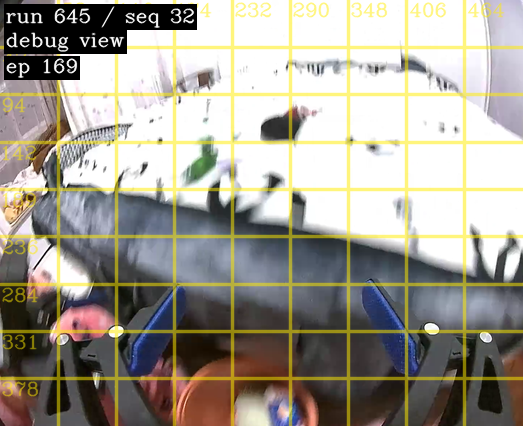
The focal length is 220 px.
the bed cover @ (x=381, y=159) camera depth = 217 mm
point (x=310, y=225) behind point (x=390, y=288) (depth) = 39 mm
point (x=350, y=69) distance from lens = 740 mm
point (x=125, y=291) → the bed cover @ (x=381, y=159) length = 471 mm
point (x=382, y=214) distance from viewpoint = 161 mm
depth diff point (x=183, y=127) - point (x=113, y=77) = -853 mm
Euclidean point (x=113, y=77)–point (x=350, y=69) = 1934 mm
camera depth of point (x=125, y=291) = 358 mm
